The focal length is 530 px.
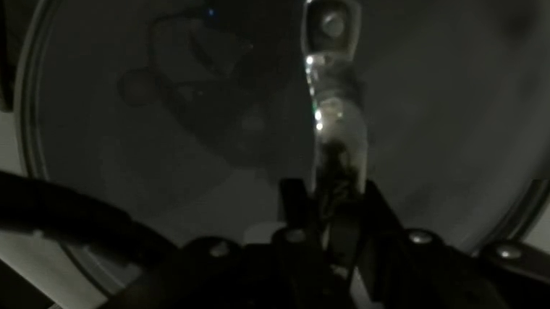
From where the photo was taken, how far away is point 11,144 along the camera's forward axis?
27.0cm

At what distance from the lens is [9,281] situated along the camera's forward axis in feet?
1.692

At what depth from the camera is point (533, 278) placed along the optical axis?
0.119m

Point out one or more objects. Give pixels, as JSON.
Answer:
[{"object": "lid", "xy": [440, 85]}]

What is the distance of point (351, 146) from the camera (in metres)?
0.155

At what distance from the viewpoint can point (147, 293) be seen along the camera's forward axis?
10.6 cm

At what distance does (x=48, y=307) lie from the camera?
1.744 feet

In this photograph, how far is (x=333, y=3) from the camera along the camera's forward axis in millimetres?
162
